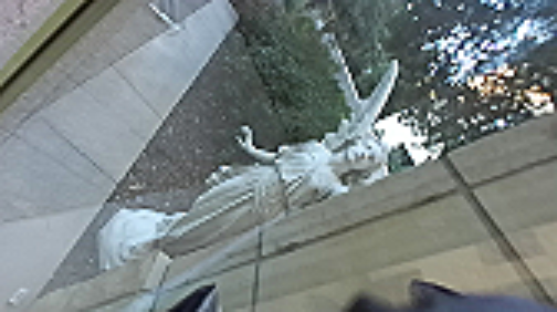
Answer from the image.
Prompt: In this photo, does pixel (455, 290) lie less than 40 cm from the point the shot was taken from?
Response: yes

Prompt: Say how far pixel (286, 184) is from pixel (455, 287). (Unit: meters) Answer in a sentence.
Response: A string stretched from pixel (286, 184) to pixel (455, 287) would measure 0.685 m.

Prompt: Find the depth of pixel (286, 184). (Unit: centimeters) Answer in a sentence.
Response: The distance from the camera to pixel (286, 184) is 97.9 cm.

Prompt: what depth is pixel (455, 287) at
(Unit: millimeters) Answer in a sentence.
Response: The camera is separated from pixel (455, 287) by 314 mm.

